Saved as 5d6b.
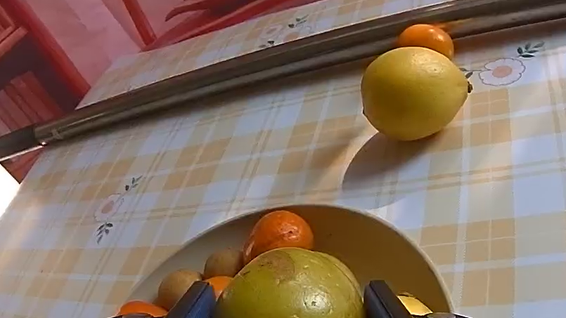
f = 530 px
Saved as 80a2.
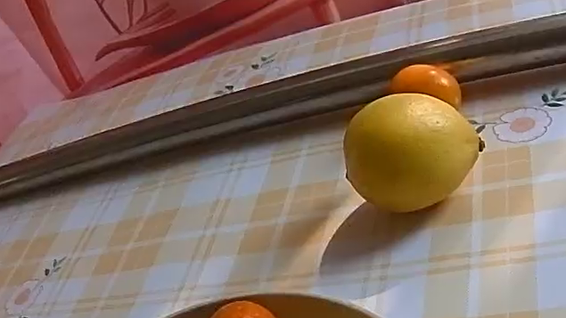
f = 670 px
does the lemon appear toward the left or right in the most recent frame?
right
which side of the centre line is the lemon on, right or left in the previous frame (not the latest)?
right
